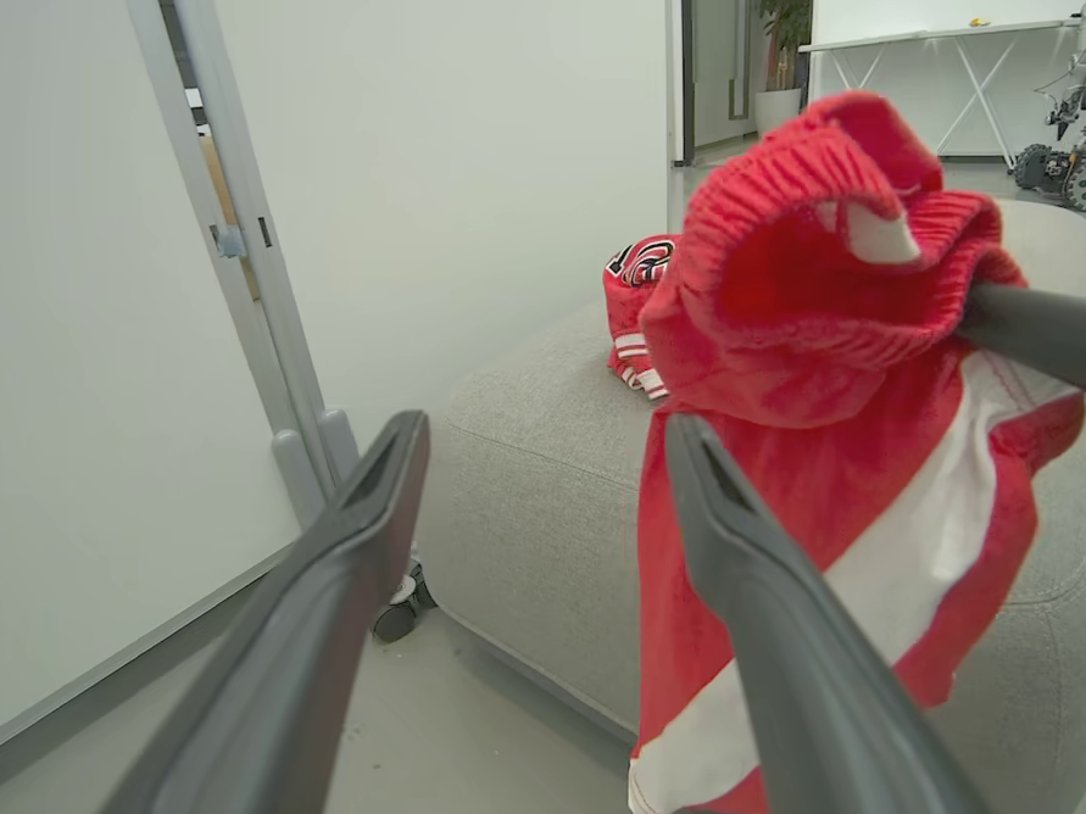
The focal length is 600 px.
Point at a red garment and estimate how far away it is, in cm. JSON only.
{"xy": [633, 271], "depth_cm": 46.2}
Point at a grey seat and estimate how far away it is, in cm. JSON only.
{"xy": [541, 423], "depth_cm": 50.0}
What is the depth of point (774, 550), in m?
0.077
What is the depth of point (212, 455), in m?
0.701
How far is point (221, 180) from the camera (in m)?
0.650
